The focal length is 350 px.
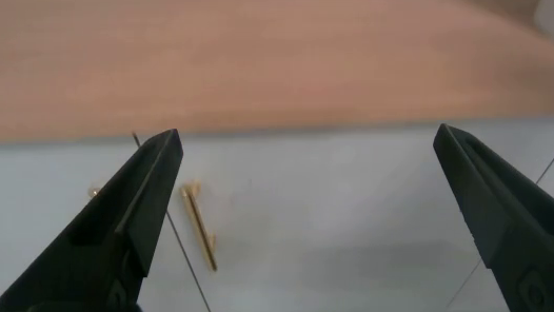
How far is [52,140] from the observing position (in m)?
0.262

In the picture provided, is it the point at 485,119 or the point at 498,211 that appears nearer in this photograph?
the point at 498,211

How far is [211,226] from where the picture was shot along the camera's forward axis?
0.370 meters

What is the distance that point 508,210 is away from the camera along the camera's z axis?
0.088 m

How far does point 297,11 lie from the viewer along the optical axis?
405 millimetres

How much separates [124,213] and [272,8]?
377 millimetres

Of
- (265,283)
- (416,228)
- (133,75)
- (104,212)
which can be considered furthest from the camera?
(265,283)

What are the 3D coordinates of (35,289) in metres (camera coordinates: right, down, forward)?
(-0.049, 0.027, 0.069)

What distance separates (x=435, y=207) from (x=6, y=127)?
402 millimetres

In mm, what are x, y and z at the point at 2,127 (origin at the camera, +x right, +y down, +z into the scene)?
(-208, -22, 260)

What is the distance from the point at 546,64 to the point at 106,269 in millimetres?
373

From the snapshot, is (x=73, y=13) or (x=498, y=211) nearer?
(x=498, y=211)

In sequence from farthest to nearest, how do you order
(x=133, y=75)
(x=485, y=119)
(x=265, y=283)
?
(x=265, y=283), (x=133, y=75), (x=485, y=119)

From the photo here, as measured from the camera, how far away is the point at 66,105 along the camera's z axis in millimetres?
277

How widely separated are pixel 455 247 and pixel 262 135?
13.24 inches

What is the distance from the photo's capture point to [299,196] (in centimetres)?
33.7

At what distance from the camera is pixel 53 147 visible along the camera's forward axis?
0.887 ft

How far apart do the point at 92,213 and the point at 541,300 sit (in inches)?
4.36

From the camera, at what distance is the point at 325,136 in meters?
0.275

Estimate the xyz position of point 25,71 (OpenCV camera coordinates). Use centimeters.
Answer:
(-23.7, -8.0, 32.3)

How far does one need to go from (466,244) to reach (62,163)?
0.468 metres

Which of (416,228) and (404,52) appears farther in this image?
(416,228)

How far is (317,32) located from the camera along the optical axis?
1.178 feet
